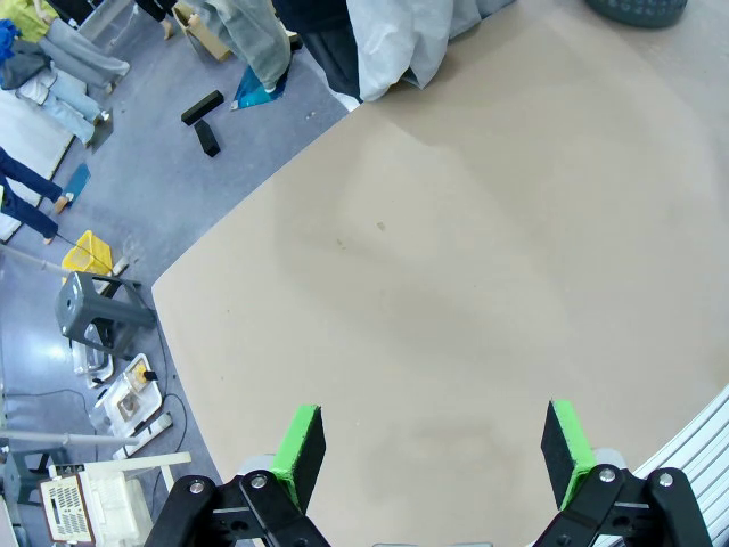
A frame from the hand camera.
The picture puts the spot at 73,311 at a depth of 150 centimeters.
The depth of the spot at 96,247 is 204 centimeters.
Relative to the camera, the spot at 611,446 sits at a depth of 34 centimeters.
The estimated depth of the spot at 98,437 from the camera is 142 centimeters.
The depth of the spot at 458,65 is 52 centimeters.
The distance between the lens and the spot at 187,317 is 59 centimeters.
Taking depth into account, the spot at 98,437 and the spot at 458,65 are 185 centimeters apart.
